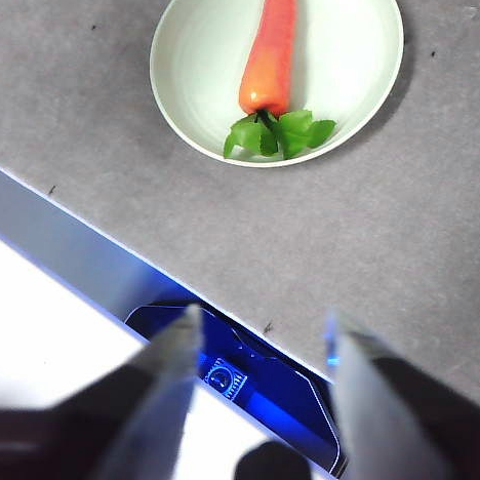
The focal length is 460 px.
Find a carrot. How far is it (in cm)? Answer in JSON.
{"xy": [268, 74], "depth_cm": 34.0}
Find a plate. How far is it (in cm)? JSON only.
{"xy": [350, 28], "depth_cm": 37.5}
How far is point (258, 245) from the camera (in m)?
0.348
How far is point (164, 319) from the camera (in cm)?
109.5
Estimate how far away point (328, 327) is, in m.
0.325
